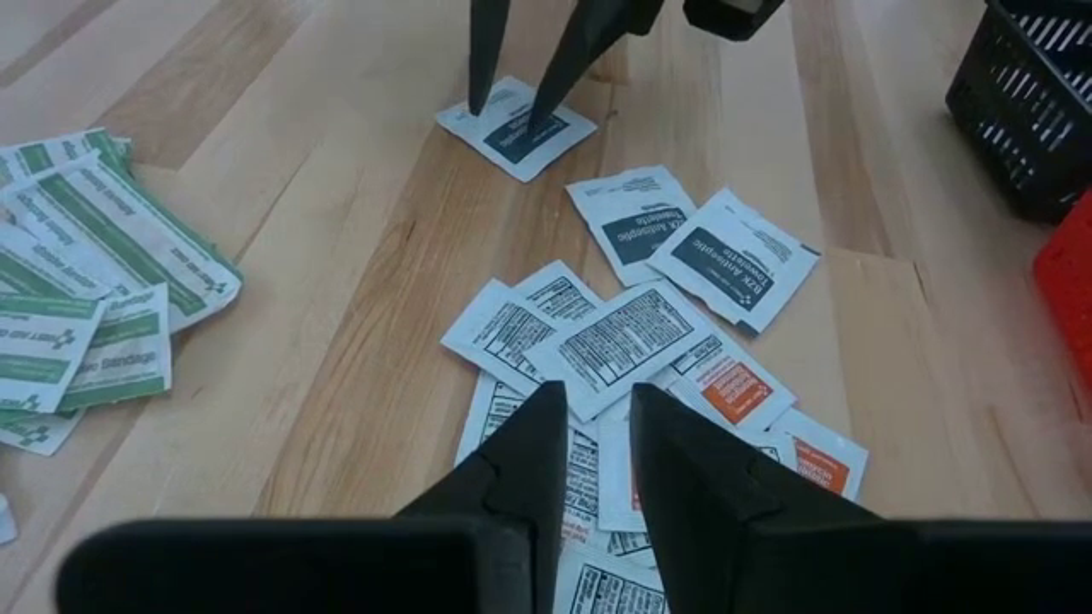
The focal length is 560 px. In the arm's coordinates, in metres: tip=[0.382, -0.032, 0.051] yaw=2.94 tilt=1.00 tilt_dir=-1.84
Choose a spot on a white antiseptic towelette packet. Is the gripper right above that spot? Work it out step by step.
White antiseptic towelette packet: at (495, 130)
Spot straight below the gripper: (555, 502)
Gap right in the image ≈ -0.026 m
Gap up in the image ≈ 0.162 m
Image right, in the arm's axes = (cos(yaw), sin(yaw)) = (cos(2.94), sin(2.94)) = (-0.980, 0.200)
Image up, in the arm's axes = (-sin(yaw), cos(yaw)) = (-0.200, -0.980)
Move = gap right × image right + gap up × image up = -0.026 × (-0.980, 0.200) + 0.162 × (-0.200, -0.980) = (-0.007, -0.164) m
New position = tip + move = (0.382, -0.032) + (-0.007, -0.164) = (0.375, -0.196) m
Length of the move = √((-0.007)² + (-0.164)²) = 0.164 m
Lined up (within 0.02 m)? 0.164 ≥ 0.02, so no
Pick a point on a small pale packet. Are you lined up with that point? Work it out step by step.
Small pale packet: at (123, 374)
Spot straight below the gripper: (555, 502)
Gap right in the image ≈ -0.129 m
Gap up in the image ≈ 0.030 m
Image right, in the arm's axes = (cos(yaw), sin(yaw)) = (cos(2.94), sin(2.94)) = (-0.980, 0.200)
Image up, in the arm's axes = (-sin(yaw), cos(yaw)) = (-0.200, -0.980)
Move = gap right × image right + gap up × image up = -0.129 × (-0.980, 0.200) + 0.030 × (-0.200, -0.980) = (0.120, -0.055) m
New position = tip + move = (0.382, -0.032) + (0.120, -0.055) = (0.502, -0.087) m
Length of the move = √(0.120² + (-0.055)²) = 0.132 m
Lined up (within 0.02 m)? 0.132 ≥ 0.02, so no
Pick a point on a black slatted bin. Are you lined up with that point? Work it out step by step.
Black slatted bin: at (1021, 87)
Spot straight below the gripper: (555, 502)
Gap right in the image ≈ 0.204 m
Gap up in the image ≈ 0.173 m
Image right, in the arm's axes = (cos(yaw), sin(yaw)) = (cos(2.94), sin(2.94)) = (-0.980, 0.200)
Image up, in the arm's axes = (-sin(yaw), cos(yaw)) = (-0.200, -0.980)
Move = gap right × image right + gap up × image up = 0.204 × (-0.980, 0.200) + 0.173 × (-0.200, -0.980) = (-0.235, -0.129) m
New position = tip + move = (0.382, -0.032) + (-0.235, -0.129) = (0.147, -0.161) m
Length of the move = √((-0.235)² + (-0.129)²) = 0.268 m
Lined up (within 0.02 m)? 0.268 ≥ 0.02, so no
